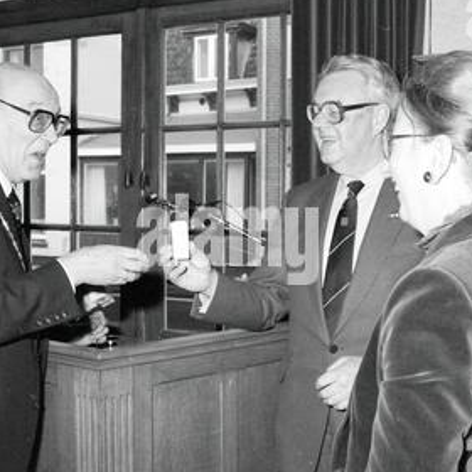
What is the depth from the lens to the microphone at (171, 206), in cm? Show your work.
Opposite edges: (143, 196), (264, 237)
Real size across the view: about 40.2 cm
Apparent size = sqrt((264 - 143)^2 + (237 - 196)^2) = 128 px
Focal length: about 750 px
Distance = focal length * real size / apparent size = 750 * 40.2 / 128 = 235.5 cm
